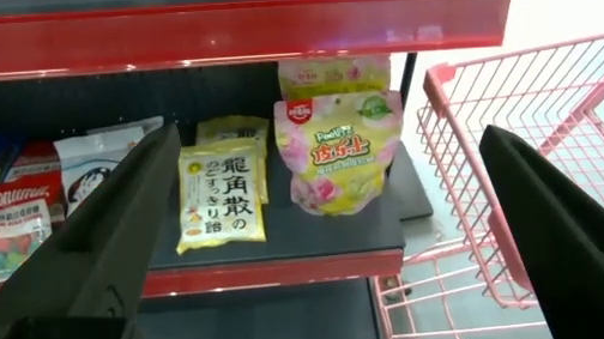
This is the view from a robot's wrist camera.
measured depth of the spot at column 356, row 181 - 0.569 m
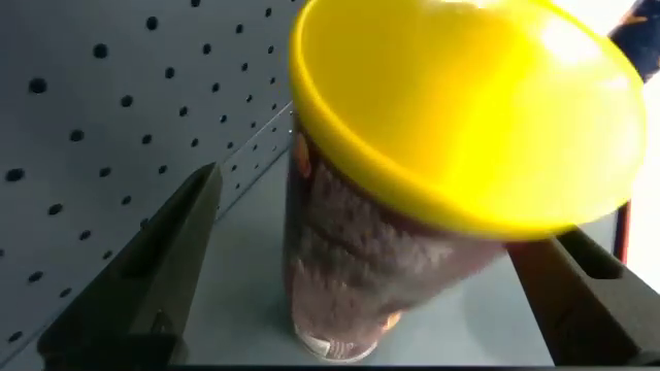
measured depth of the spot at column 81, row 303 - 0.071 m
